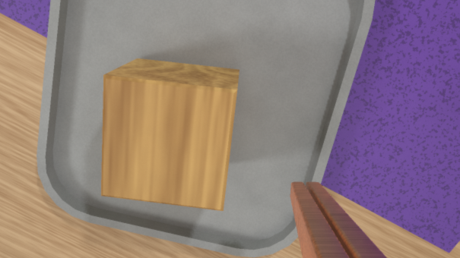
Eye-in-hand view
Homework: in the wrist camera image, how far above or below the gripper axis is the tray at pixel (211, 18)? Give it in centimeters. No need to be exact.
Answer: up 6
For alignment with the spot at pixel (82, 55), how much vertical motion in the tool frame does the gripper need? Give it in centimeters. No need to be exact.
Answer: up 4
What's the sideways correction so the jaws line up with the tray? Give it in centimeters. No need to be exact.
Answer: left 3
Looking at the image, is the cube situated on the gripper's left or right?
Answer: left
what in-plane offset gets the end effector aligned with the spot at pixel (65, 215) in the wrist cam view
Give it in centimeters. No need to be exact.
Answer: left 11, down 5
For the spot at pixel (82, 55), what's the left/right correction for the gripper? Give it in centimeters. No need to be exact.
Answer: left 10
